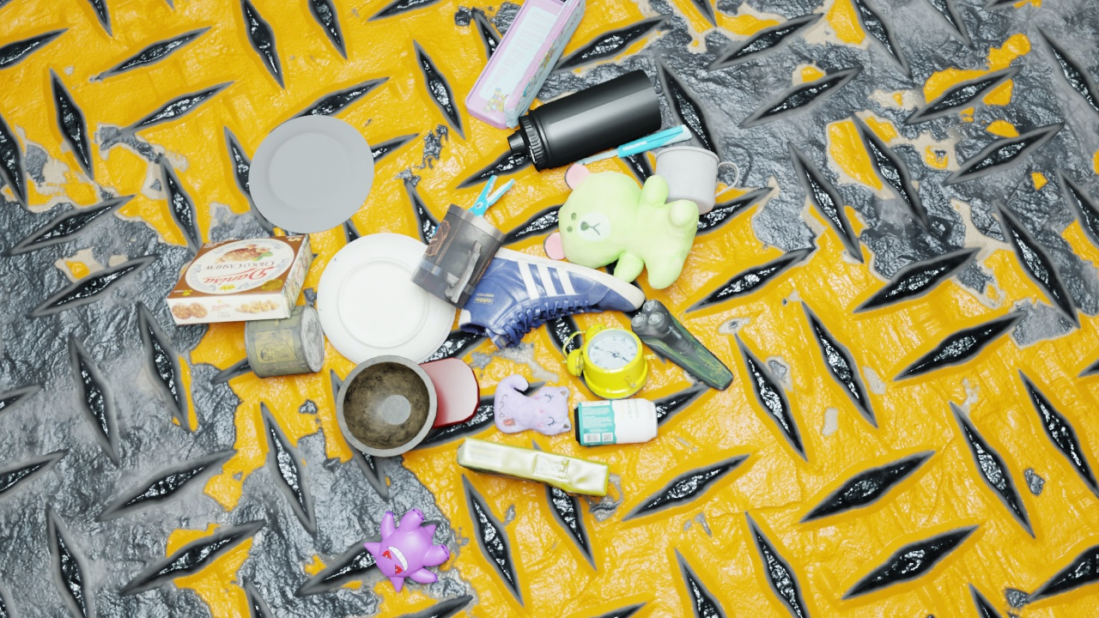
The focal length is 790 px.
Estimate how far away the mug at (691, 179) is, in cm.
104.5
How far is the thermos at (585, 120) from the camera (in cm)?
106.7
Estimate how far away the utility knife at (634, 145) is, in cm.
109.6
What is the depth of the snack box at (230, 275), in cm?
101.6
